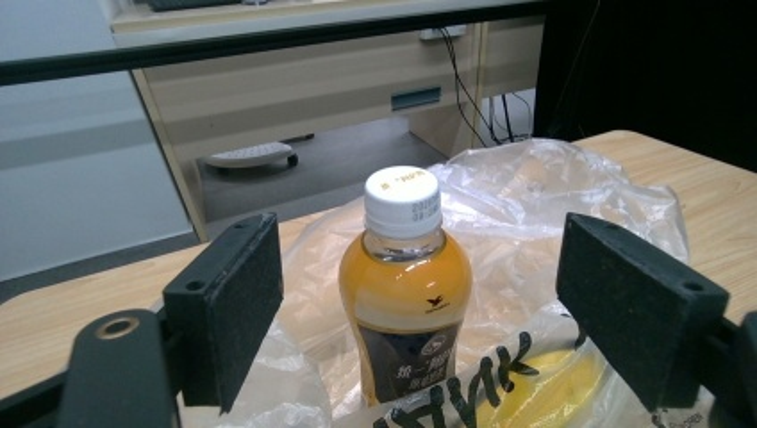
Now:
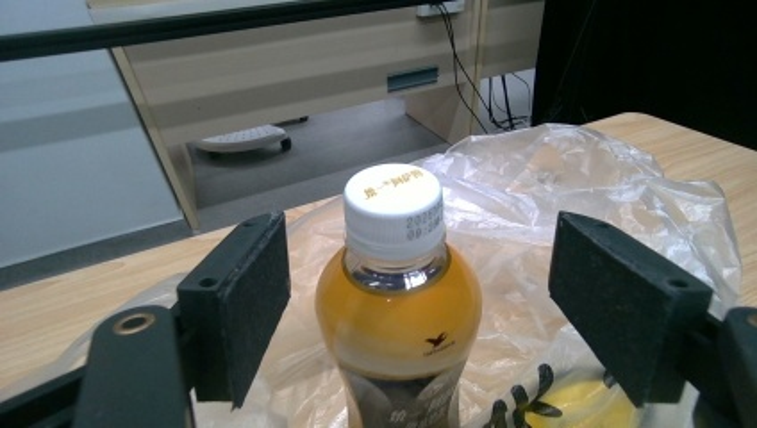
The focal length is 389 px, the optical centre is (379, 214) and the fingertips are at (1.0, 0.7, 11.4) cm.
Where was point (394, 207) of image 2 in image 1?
[403, 196]
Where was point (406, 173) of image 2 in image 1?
[412, 173]
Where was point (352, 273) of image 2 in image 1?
[370, 250]
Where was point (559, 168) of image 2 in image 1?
[544, 177]
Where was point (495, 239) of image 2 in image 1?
[487, 236]
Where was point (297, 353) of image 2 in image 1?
[314, 338]
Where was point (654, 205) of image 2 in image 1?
[618, 205]
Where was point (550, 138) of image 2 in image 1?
[535, 150]
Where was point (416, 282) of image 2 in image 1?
[420, 256]
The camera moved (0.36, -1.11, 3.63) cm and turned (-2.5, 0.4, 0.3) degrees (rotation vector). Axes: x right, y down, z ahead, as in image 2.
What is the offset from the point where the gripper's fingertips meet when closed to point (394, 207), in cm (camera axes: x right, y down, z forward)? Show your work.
In image 1: (403, 196)
Lens distortion: small
Without the rotation = (403, 196) rotated by (2.5, -0.4, -0.3) degrees = (400, 179)
Shift in y = 179 - 207 = -28 px
Pixels from centre = 179 - 214 = -35 px
Depth = (focal length × move down - pixels from centre × move ahead) / shift = (389 × (-1.11) - (-35) × 3.63) / (-28) = (-431.79 - (-127.05)) / (-28) = -304.74 / (-28) = 10.9 cm
Right of the camera = (x - centre x) × depth / focal length = (394 - 379) × 10.9 / 389 = 0.4 cm
Down from the camera = (y - centre y) × depth / focal length = (207 - 214) × 10.9 / 389 = -0.2 cm
Offset = (right, down, depth) - fingertips = (0.4, -0.2, 10.9) - (1.0, 0.7, 11.4) = (-0.6, -0.9, -0.5) cm
Between the fingers? maybe
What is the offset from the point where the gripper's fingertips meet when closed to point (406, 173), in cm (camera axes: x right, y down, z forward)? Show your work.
In image 1: (412, 173)
Lens distortion: small, but the point shifts too little to triangulate reliably
Depth by eye ≈ 11.9 cm
Right of the camera = (x - centre x) × depth / focal length = (406 - 379) × 11.9 / 389 = 0.8 cm
Down from the camera = (y - centre y) × depth / focal length = (173 - 214) × 11.9 / 389 = -1.3 cm
Offset = (right, down, depth) - fingertips = (0.8, -1.3, 11.9) - (1.0, 0.7, 11.4) = (-0.2, -2.0, 0.5) cm
Between the fingers? maybe
